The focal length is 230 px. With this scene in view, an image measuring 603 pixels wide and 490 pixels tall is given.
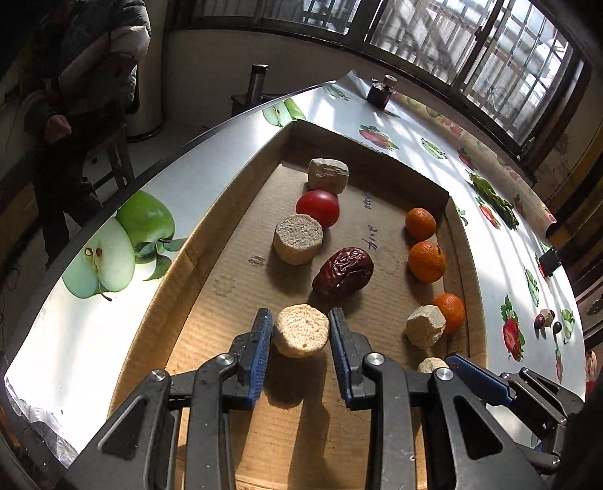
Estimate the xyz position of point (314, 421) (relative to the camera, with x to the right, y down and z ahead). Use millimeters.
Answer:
(7, 93, 105)

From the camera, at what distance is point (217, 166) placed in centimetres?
17.6

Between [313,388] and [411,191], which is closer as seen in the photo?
[313,388]

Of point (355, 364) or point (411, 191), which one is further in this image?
point (411, 191)

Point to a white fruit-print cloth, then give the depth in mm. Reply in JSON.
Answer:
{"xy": [112, 339], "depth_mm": 94}

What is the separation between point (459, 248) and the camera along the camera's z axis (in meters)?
0.19

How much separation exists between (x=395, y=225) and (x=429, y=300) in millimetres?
80

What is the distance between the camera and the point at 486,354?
11.6 centimetres

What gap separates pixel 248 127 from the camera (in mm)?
210

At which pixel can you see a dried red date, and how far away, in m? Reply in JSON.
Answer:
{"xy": [343, 273], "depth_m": 0.135}

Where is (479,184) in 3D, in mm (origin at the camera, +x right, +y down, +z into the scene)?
(391, -153, 377)

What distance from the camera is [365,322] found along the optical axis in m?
0.15

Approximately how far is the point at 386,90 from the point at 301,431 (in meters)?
0.66

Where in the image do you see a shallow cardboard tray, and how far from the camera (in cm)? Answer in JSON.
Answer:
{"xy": [211, 286], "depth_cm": 13.5}

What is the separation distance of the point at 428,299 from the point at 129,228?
23.6cm

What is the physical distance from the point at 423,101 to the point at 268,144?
47.23 inches

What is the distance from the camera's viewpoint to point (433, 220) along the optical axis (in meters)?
0.20

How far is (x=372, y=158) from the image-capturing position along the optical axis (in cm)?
22.6

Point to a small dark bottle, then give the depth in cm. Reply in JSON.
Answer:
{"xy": [381, 94], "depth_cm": 45.7}

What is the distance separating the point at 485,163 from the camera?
19.29 inches

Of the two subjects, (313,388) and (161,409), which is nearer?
(161,409)

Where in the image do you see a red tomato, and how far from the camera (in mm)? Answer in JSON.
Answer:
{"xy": [317, 207], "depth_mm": 163}

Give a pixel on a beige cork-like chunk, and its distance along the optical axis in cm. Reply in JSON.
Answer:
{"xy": [300, 335], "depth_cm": 10.5}
